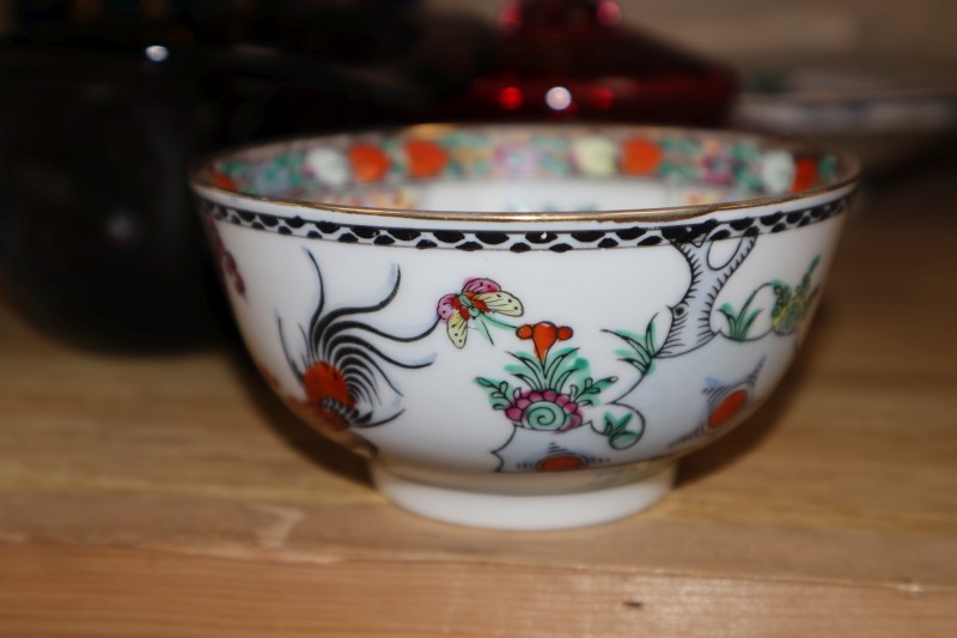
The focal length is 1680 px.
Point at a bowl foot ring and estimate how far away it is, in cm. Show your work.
Pixel: (525, 504)
Edges: (377, 487), (659, 499)
Apparent size = sqrt((659 - 377)^2 + (499 - 487)^2) = 282 px
Real size: about 5.1 cm
Depth = focal length * real size / apparent size = 1680 * 5.1 / 282 = 30.4 cm
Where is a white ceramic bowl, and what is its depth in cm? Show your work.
Pixel: (523, 298)
Edges: (236, 303), (820, 293)
Apparent size = sqrt((820 - 236)^2 + (303 - 293)^2) = 584 px
Real size: about 9.7 cm
Depth = focal length * real size / apparent size = 1680 * 9.7 / 584 = 27.9 cm
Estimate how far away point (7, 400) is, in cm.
37.2
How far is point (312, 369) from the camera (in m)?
0.288
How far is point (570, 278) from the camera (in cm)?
26.3
